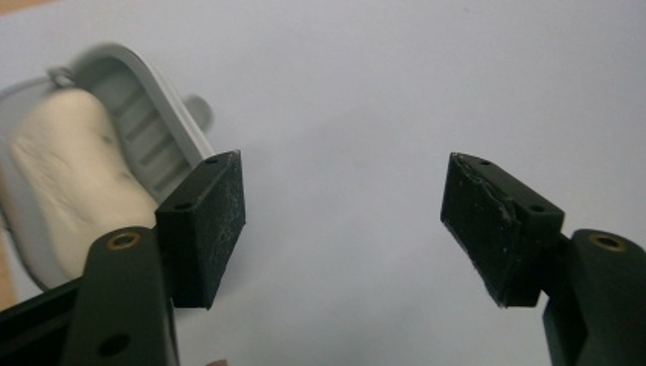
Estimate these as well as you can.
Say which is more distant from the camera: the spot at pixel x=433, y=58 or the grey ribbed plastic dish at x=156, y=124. spot at pixel x=433, y=58
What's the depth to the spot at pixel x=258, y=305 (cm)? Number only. 18.2
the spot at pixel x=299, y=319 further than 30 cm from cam No
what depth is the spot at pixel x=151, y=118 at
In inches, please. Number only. 6.7
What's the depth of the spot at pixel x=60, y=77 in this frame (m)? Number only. 0.161
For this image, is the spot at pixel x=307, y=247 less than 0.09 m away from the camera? No
